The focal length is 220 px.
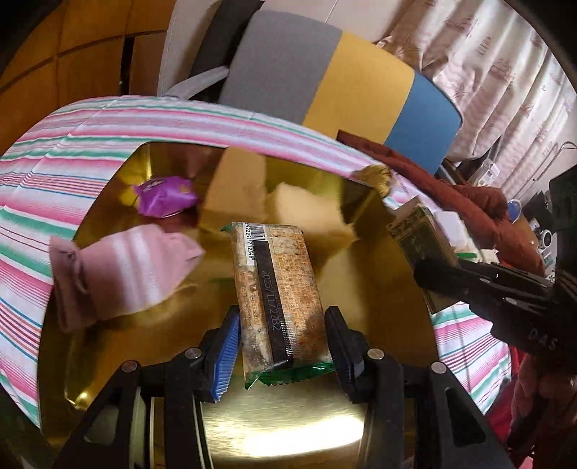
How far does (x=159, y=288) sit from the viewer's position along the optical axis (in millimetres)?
130

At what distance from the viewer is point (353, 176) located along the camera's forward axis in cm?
34.1

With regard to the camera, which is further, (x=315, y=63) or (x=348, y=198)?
(x=315, y=63)

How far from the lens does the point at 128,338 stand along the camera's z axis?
121mm

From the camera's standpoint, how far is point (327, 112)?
0.776 meters

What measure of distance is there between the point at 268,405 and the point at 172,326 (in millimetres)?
89

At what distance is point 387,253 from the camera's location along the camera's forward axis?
0.708 feet

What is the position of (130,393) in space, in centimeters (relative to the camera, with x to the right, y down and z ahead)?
(-5.2, 4.7, 4.9)

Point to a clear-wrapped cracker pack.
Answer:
(276, 292)

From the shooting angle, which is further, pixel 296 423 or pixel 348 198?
pixel 348 198

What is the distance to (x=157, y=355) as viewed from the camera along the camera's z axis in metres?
0.123

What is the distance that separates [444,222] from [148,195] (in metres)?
0.480

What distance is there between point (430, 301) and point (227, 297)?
152 mm

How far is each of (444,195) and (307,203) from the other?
449 mm

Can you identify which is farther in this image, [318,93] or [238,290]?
[318,93]

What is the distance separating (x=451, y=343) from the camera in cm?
21.5

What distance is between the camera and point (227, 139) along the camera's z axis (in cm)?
29.6

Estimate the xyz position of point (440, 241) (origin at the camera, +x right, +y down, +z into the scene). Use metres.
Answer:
(0.102, -0.007, 0.118)
